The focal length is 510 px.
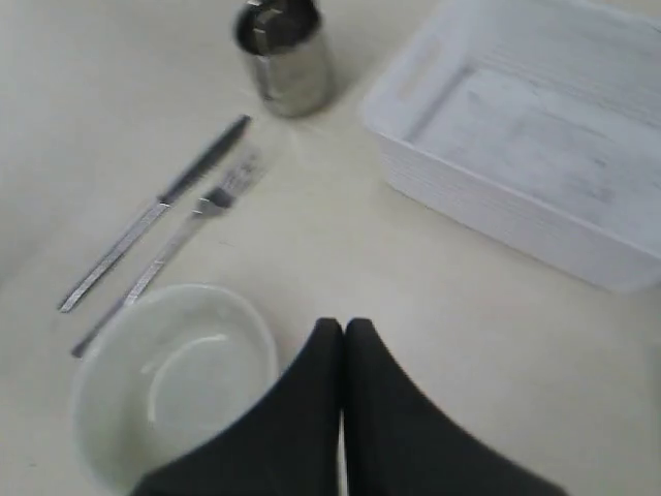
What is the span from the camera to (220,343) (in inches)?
14.29

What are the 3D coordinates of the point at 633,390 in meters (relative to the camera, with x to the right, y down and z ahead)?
(0.185, 0.099, 0.313)

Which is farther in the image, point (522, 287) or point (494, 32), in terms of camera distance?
point (494, 32)

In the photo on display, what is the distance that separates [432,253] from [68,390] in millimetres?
284

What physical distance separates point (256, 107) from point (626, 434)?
36.2 centimetres

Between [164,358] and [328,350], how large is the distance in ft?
0.979

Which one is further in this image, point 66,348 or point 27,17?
point 27,17

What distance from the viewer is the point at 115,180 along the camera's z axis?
44.7 cm

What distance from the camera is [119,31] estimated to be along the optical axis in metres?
0.521

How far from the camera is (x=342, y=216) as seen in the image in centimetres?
39.4

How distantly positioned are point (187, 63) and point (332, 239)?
23.6 cm

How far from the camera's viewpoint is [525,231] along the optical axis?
31.7 centimetres

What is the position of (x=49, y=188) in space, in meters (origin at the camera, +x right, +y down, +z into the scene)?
(-0.249, -0.035, 0.456)

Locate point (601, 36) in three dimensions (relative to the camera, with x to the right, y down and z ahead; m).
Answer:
(0.181, -0.127, 0.342)

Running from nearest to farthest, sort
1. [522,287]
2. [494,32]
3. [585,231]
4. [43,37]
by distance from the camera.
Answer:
[585,231], [522,287], [494,32], [43,37]

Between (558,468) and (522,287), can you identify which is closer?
(558,468)

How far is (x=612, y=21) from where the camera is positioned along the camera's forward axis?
0.326m

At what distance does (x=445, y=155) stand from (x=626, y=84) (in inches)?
5.25

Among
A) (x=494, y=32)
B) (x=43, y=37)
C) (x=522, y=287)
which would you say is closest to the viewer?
(x=522, y=287)

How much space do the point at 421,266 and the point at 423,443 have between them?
0.305m

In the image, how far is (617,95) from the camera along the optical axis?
38.3 cm

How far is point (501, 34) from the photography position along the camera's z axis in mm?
398

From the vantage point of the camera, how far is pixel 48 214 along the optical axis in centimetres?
44.5
